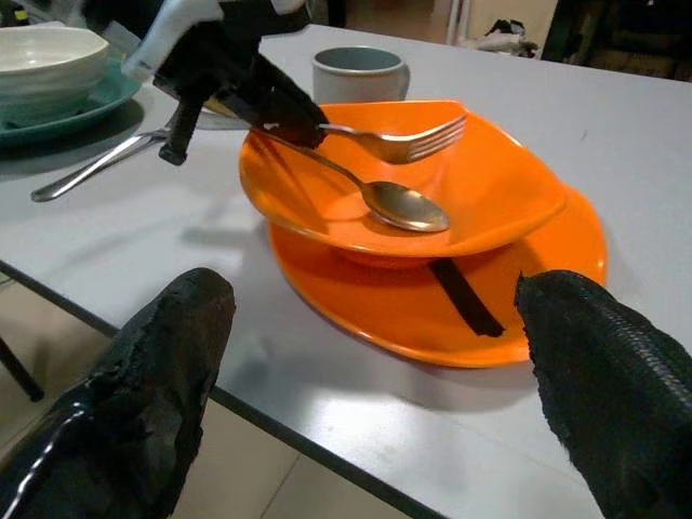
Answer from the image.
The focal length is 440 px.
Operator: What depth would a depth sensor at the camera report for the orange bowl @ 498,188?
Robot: 27.5cm
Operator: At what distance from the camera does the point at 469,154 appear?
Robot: 30.1cm
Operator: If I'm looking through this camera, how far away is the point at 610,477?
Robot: 6.9cm
